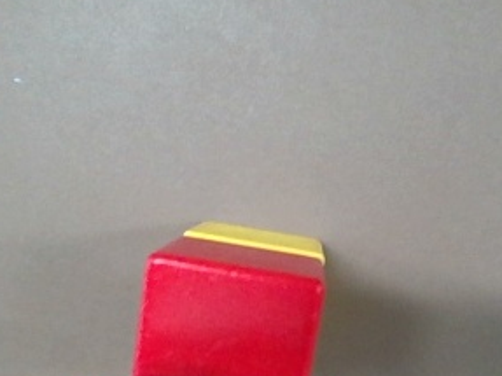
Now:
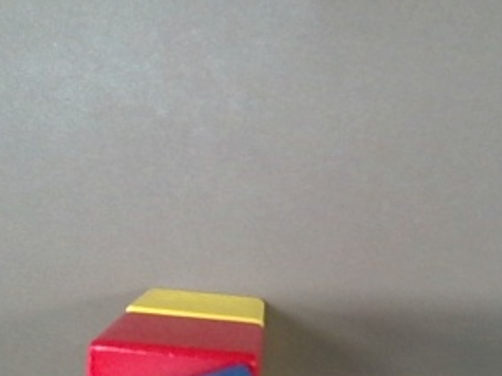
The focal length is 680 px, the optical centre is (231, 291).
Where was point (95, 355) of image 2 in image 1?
[157, 270]
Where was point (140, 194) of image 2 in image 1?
[202, 123]
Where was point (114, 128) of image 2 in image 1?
[180, 51]
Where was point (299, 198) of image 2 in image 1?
[367, 137]
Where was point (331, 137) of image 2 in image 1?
[406, 74]
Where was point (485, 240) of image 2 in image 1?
out of view
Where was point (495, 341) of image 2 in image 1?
out of view
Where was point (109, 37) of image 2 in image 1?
out of view
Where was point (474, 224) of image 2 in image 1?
out of view
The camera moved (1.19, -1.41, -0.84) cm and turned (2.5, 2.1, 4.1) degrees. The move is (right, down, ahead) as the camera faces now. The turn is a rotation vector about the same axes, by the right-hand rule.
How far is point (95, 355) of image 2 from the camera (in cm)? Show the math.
Same point in image 1: (157, 270)
Lens distortion: small
Corrected for the turn = (157, 270) rotated by (-2.5, -2.1, -4.1) degrees = (131, 306)
Parallax in y = 306 - 355 = -49 px
Pixels from centre = 306 - 291 = 15 px
Depth = (focal length * move down - pixels from centre * move ahead) / parallax = (680 * (-1.41) - 15 * (-0.84)) / (-49) = (-958.8 - (-12.6)) / (-49) = -946.2 / (-49) = 19.3 cm
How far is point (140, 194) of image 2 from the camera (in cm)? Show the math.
Same point in image 1: (202, 123)
Lens distortion: small
Corrected for the turn = (202, 123) rotated by (-2.5, -2.1, -4.1) degrees = (167, 157)
Parallax in y = 157 - 194 = -37 px
Pixels from centre = 157 - 291 = -134 px
Depth = (focal length * move down - pixels from centre * move ahead) / parallax = (680 * (-1.41) - (-134) * (-0.84)) / (-37) = (-958.8 - 112.56) / (-37) = -1071.36 / (-37) = 29.0 cm
